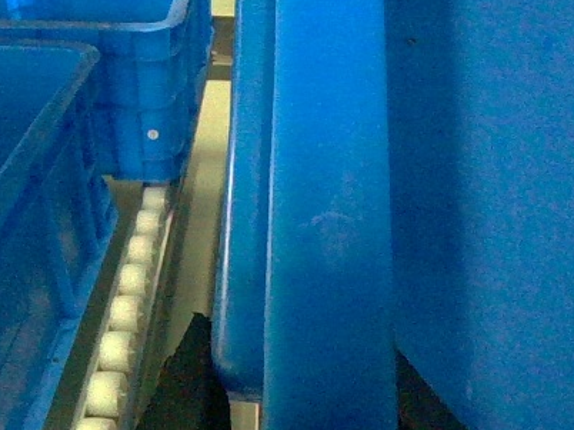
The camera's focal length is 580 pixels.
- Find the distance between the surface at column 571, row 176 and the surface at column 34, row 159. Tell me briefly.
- They're about 28.4 centimeters apart.
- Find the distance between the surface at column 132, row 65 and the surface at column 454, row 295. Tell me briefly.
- They're about 36.2 centimeters apart.
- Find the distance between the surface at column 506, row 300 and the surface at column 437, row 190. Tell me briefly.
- They're about 5.1 centimeters apart.
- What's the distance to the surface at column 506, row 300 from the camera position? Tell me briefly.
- The surface at column 506, row 300 sits about 23.3 centimeters away.
